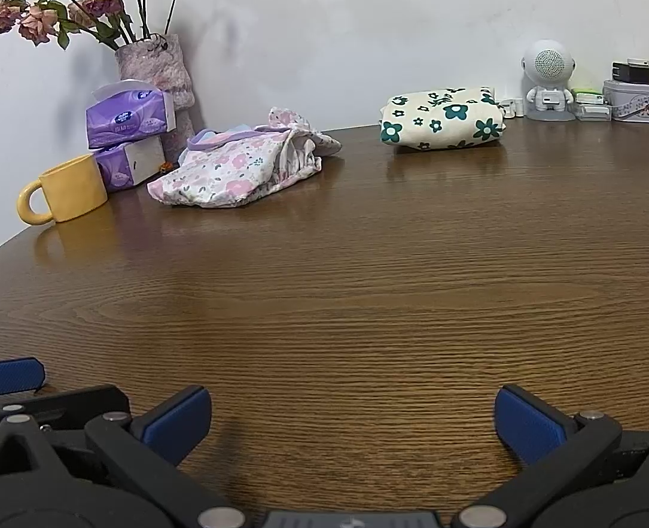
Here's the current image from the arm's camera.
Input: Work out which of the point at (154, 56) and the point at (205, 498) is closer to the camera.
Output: The point at (205, 498).
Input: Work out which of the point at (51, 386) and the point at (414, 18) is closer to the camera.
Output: The point at (51, 386).
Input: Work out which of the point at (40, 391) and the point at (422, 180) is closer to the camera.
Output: The point at (40, 391).
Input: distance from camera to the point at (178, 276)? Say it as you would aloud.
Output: Thirty-two centimetres.
